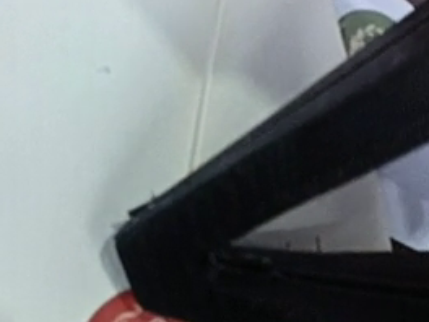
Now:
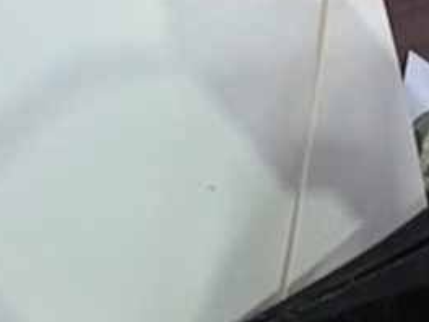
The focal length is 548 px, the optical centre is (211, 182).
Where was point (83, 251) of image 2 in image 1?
out of view
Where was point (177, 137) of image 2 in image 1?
[73, 22]
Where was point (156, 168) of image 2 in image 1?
[50, 52]
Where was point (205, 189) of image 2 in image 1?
[103, 74]
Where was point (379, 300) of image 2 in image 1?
[276, 140]
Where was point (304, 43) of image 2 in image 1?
out of view
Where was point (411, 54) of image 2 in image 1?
out of view
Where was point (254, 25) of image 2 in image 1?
out of view
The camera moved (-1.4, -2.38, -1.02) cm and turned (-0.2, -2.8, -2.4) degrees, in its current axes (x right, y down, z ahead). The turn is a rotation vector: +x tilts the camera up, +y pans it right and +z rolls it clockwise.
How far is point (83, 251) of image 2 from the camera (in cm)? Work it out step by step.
Match in image 1: out of view, so can't triangulate
Estimated depth ≈ 10.4 cm
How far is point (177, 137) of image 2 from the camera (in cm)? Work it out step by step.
Match in image 1: (73, 22)
Lens distortion: too large to triangulate
Estimated depth ≈ 11.6 cm
